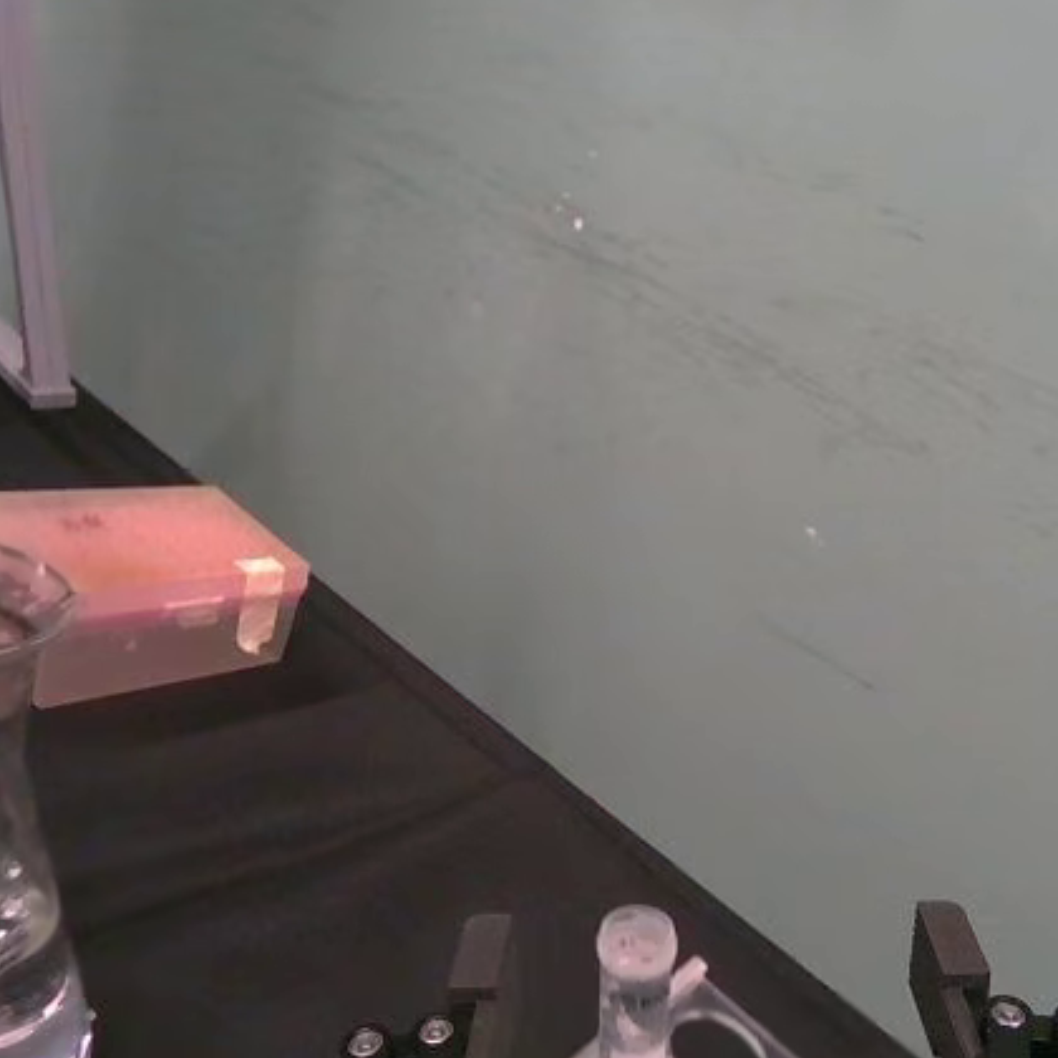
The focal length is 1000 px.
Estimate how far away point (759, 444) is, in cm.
77.8
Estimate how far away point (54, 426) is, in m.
0.58
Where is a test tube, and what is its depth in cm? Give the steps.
Location: (638, 933)
Edges: (600, 1030), (668, 1030)
Apparent size = 668 - 600 = 68 px
True size ≈ 1.5 cm
Distance = focal length × true size / apparent size = 1000 × 1.5 / 68 = 22.1 cm
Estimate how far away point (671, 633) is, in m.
0.85
